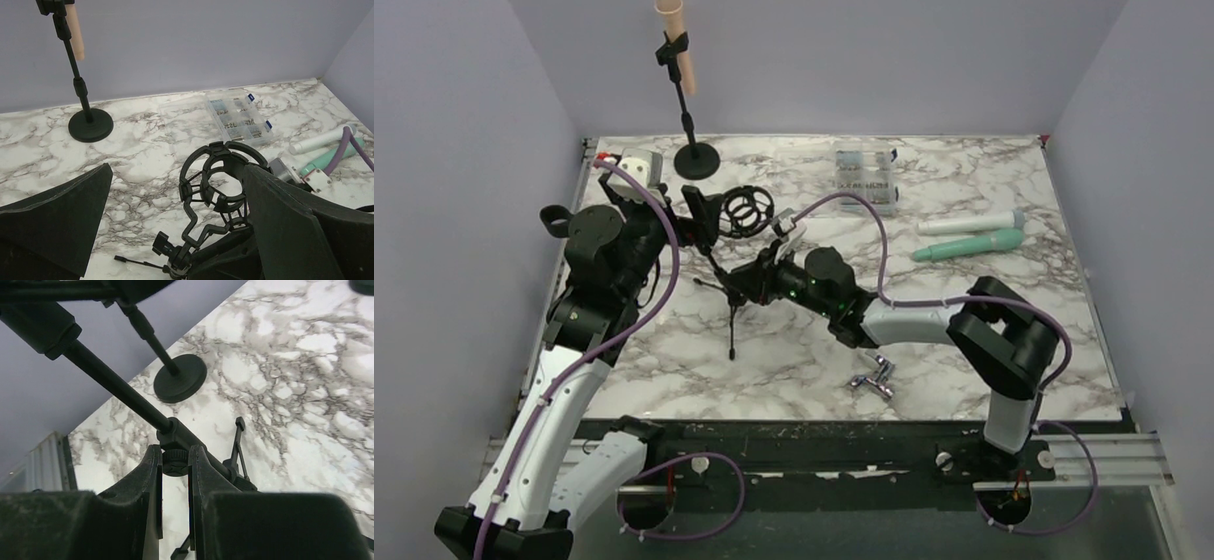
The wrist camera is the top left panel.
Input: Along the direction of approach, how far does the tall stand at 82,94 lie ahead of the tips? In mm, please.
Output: 326 mm.
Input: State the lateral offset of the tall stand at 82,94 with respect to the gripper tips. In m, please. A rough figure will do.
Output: 0.23 m to the left, roughly.
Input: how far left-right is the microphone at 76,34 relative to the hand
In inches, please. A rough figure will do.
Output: 8 in to the left, more or less.
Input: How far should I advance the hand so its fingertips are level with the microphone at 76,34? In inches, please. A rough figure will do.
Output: I'd say 14 in.
